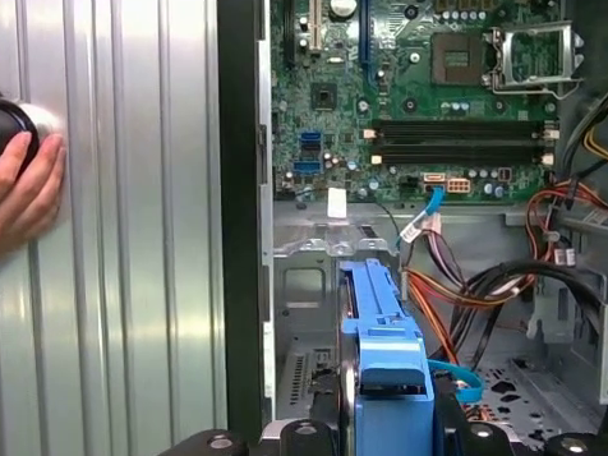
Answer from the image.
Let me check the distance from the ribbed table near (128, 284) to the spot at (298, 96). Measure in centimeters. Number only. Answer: 22.2
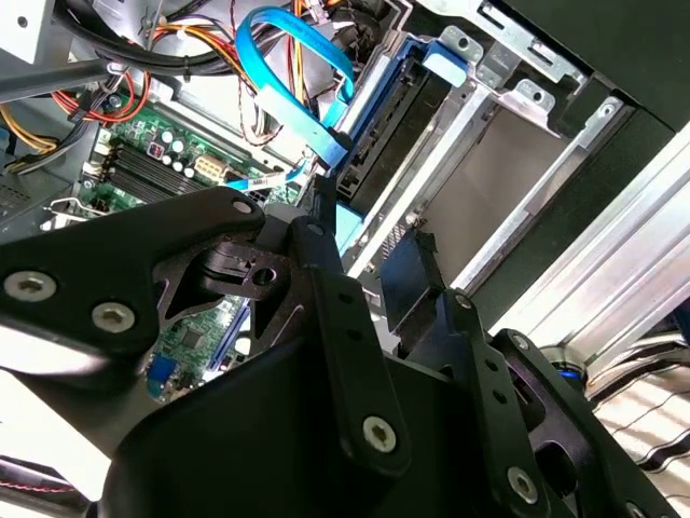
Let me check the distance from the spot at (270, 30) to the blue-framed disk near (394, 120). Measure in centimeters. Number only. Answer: 11.3
